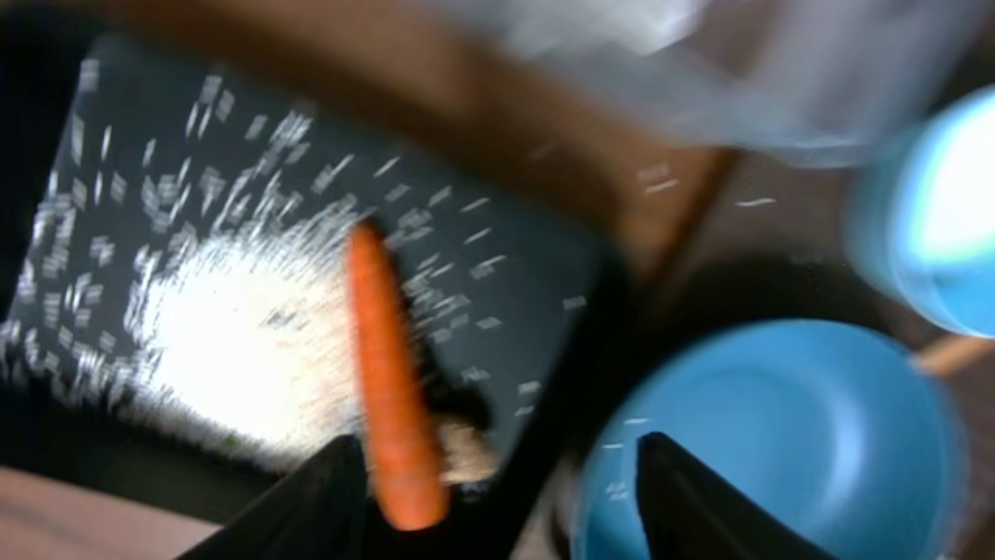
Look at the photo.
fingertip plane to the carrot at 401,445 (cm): 9.7
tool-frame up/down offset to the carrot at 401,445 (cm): down 9.1
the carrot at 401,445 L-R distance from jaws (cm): left 4.3
